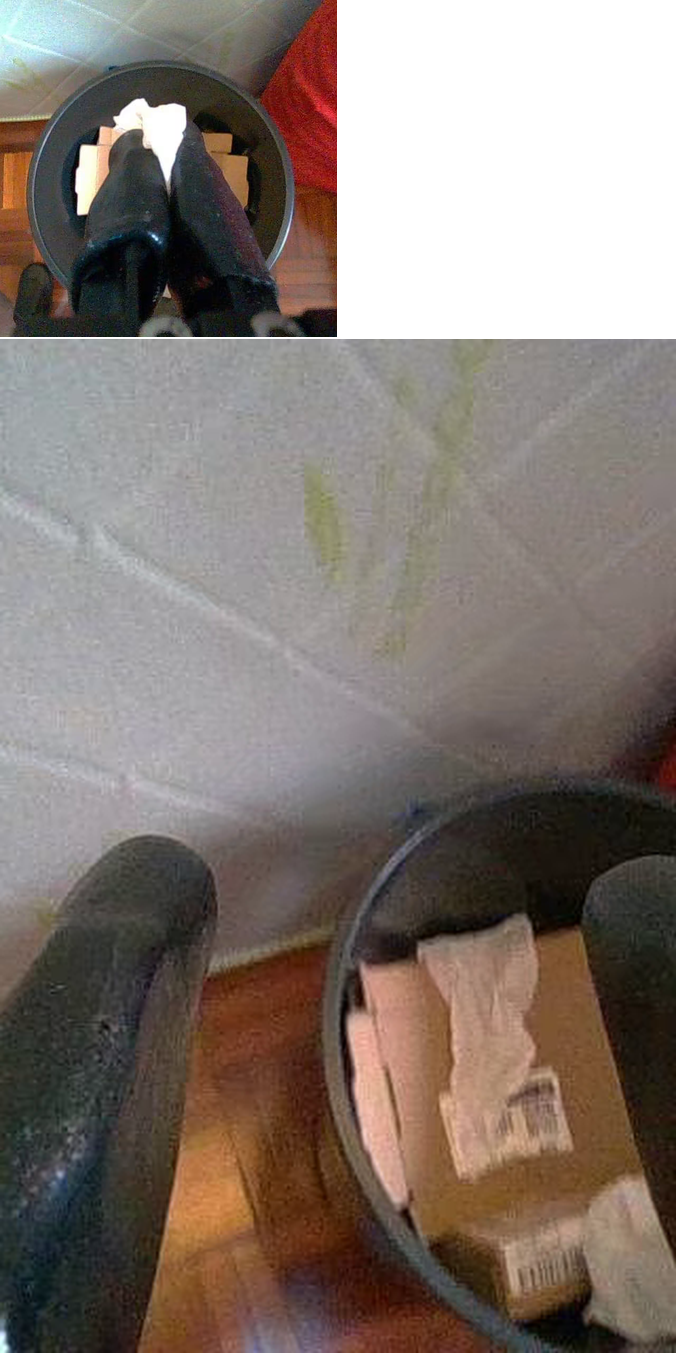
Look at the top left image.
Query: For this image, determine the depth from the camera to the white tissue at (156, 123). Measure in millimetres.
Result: 71mm.
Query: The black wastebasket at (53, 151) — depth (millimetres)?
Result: 327mm.
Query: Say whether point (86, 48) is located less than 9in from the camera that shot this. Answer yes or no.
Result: No.
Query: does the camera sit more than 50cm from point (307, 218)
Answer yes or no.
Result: Yes.
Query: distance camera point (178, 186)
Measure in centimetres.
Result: 6.1cm.
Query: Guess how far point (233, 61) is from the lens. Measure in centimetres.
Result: 42.8cm.
